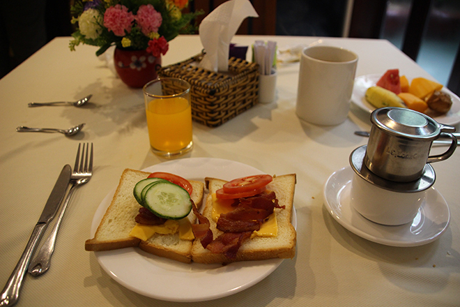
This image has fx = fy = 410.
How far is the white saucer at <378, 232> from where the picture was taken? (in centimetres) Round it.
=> approx. 46 centimetres
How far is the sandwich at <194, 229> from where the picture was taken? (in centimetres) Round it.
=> approx. 44 centimetres
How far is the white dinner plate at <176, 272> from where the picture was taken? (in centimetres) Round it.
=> approx. 41 centimetres
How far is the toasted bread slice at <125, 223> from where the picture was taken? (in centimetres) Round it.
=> approx. 46 centimetres
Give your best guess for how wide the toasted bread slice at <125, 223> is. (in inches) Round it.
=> approx. 4 inches
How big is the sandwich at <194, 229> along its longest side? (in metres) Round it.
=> approx. 0.21 metres
